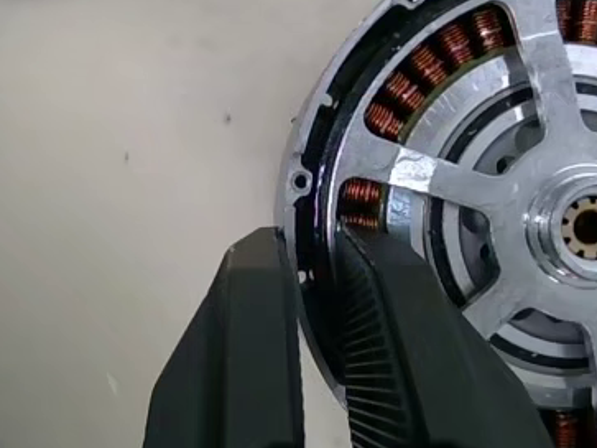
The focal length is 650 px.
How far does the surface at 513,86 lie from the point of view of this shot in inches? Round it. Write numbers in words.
Four inches

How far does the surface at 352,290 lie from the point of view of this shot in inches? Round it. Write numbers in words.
Three inches

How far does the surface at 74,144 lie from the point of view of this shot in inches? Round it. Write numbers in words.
Five inches

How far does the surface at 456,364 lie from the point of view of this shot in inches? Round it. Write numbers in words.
Three inches

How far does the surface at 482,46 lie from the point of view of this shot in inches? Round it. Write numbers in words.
Four inches

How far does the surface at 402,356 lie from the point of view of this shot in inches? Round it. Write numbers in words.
Three inches

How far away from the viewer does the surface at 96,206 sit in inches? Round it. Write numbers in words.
Five inches

